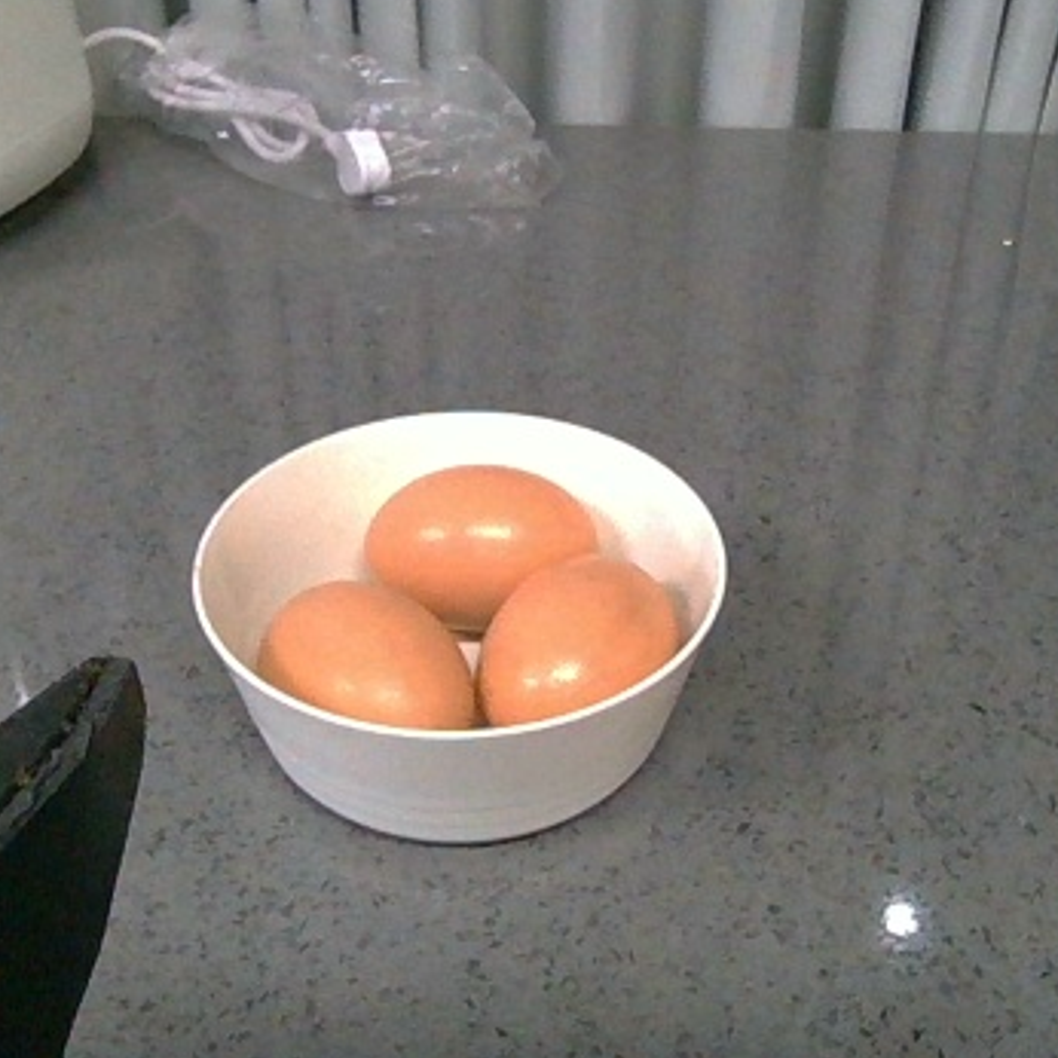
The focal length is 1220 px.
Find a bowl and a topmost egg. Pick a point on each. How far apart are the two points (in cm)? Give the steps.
Bowl: pixel (487, 784), depth ~ 24.1 cm
Topmost egg: pixel (466, 530), depth ~ 29.3 cm
Offset across the image ~ 4.7 cm
Depth offset = 29.3 - 24.1 = 5.2 cm
Straight-line distance = sqrt(offset across the image**2 + depth offset**2) = sqrt(4.7**2 + 5.2**2) = 7.0 cm
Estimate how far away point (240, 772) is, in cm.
27.9
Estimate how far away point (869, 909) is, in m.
0.248
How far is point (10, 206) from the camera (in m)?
0.547
